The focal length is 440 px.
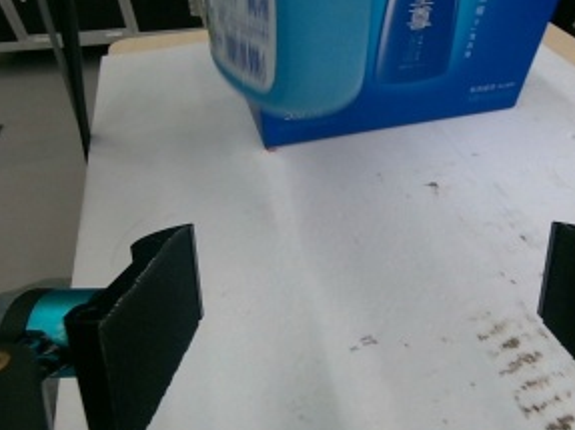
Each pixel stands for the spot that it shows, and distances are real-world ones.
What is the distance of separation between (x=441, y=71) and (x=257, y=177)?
17.9 cm

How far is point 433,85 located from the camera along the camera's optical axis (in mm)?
366

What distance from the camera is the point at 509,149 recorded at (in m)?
0.364

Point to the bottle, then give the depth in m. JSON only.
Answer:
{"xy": [301, 41], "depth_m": 0.141}

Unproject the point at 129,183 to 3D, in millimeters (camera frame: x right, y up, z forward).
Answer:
(-123, 25, 351)

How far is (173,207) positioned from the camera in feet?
1.084

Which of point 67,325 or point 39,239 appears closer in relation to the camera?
point 67,325

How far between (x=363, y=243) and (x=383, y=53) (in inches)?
6.00

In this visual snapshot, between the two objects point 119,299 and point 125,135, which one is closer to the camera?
point 119,299

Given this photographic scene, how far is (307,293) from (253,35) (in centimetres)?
16.5

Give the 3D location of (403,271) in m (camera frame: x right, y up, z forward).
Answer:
(0.076, -0.036, 0.278)

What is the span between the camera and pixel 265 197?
33.3 cm

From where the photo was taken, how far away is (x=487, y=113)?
40.5cm

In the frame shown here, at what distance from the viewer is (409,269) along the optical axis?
10.95 inches

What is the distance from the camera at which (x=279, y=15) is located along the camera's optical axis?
0.136 m

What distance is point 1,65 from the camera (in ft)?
6.605

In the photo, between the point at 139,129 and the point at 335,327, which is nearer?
the point at 335,327

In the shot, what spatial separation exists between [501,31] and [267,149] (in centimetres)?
21.6
